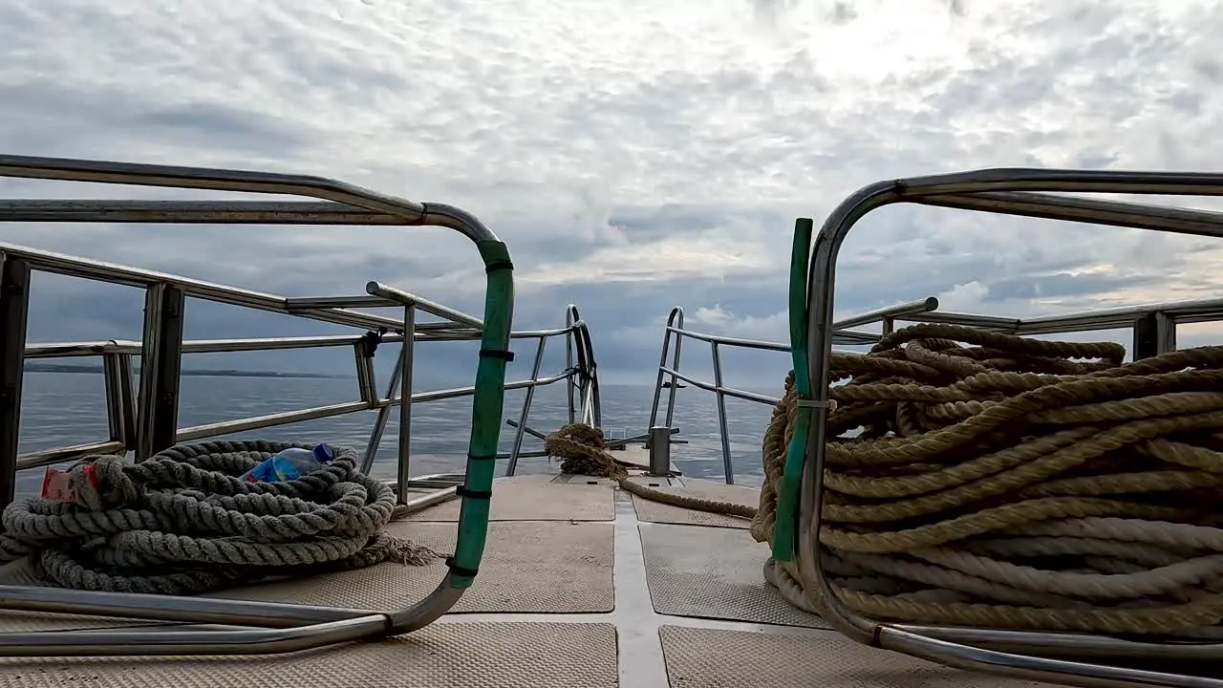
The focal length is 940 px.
How far is the railing post at (406, 406) from me, looking through this camera, in m? Number only.
2.39

Please report the distance between the lens and the plastic water bottle. Measure in m. Number only.
2.13

How far away does the green tape wrapped on railing at (484, 414) sit from the point where this was shot, in m? Number only.
1.50

distance camera the surface at (246, 524)
Measure in m. Number only.
1.76

